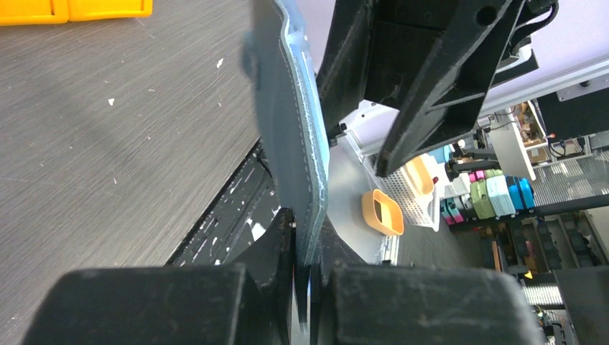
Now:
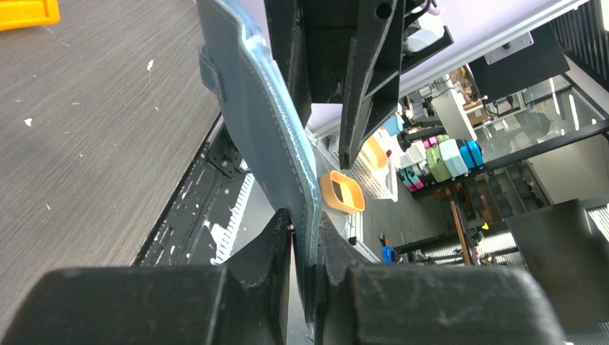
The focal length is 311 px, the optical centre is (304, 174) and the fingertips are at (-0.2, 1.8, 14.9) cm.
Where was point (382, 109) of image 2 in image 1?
[450, 130]
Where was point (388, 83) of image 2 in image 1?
[468, 101]
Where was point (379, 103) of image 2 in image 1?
[450, 123]
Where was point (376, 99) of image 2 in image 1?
[449, 118]
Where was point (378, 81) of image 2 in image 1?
[455, 97]
